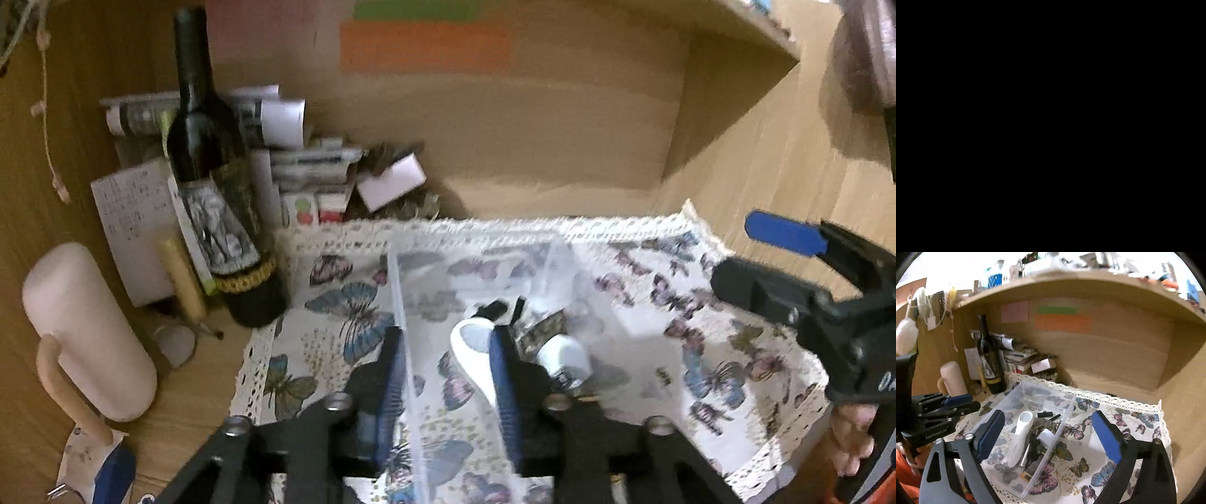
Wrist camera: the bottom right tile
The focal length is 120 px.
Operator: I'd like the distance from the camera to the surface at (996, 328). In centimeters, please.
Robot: About 50.6 centimeters
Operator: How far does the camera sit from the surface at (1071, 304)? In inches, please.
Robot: About 13.2 inches
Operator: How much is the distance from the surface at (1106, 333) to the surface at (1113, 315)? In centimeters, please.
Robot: About 7.0 centimeters
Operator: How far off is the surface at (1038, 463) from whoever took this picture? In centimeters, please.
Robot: About 20.3 centimeters
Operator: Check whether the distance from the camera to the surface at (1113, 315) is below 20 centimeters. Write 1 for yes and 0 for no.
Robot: 0
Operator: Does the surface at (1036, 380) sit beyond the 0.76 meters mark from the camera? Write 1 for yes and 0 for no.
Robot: 0
